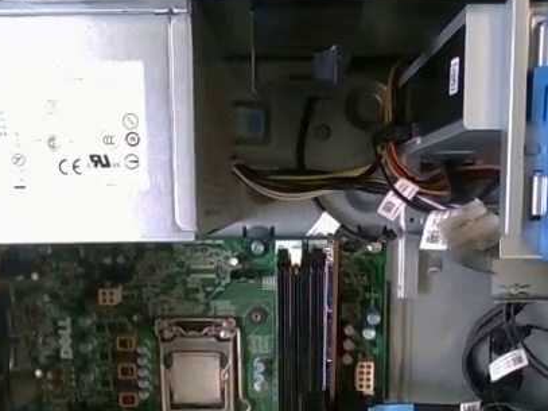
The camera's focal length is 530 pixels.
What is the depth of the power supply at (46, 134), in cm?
17.7
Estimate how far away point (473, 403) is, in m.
0.330
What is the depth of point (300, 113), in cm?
32.8
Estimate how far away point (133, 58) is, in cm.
17.7
